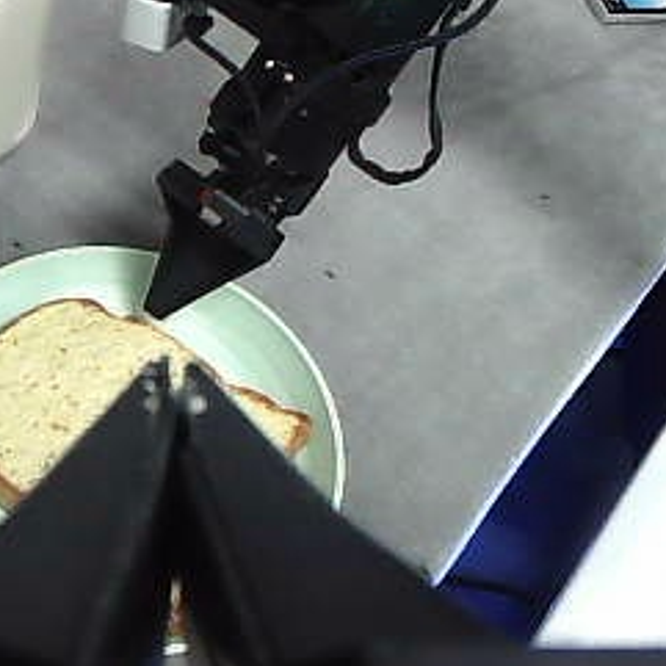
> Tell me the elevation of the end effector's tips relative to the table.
About 38.8 cm
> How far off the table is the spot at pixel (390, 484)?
About 0.0 cm
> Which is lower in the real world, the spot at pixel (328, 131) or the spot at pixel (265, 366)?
The spot at pixel (265, 366)
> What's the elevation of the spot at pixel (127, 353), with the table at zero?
About 2.0 cm
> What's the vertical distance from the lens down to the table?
About 50.1 cm
